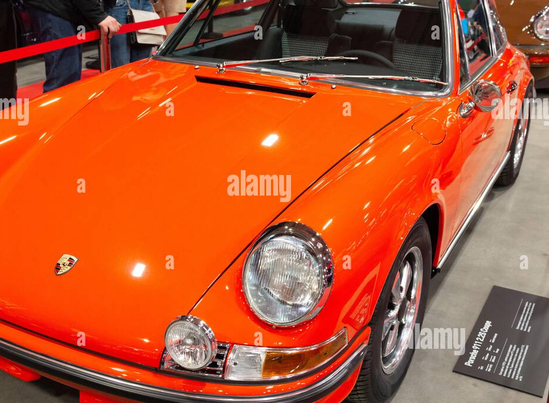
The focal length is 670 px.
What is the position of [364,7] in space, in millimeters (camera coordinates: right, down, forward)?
(473, -1024, 3539)

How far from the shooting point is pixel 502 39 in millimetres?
3942

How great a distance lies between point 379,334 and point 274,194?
22.8 inches

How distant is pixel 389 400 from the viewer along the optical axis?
8.21 ft

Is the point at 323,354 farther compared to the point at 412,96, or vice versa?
the point at 412,96

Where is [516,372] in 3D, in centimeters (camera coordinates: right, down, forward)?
(98, 69, 271)

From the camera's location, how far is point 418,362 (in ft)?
9.04

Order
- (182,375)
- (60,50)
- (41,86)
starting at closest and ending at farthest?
(182,375) → (60,50) → (41,86)

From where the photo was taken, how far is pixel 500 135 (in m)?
3.56

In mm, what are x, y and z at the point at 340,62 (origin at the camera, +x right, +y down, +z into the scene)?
(297, -626, 3006)

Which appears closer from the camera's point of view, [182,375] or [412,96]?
[182,375]

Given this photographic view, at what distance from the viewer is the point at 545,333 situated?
297 cm

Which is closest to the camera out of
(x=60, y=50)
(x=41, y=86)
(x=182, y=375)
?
(x=182, y=375)

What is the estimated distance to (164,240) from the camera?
207cm

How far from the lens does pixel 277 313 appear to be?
183 cm

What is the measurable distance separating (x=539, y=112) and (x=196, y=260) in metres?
5.20

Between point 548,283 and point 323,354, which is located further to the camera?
point 548,283

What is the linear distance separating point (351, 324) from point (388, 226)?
345mm

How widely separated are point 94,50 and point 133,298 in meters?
6.98

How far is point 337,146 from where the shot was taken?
2.42m

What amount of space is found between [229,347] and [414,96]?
144 cm

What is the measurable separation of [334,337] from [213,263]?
0.41m

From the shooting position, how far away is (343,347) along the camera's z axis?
1.96 meters
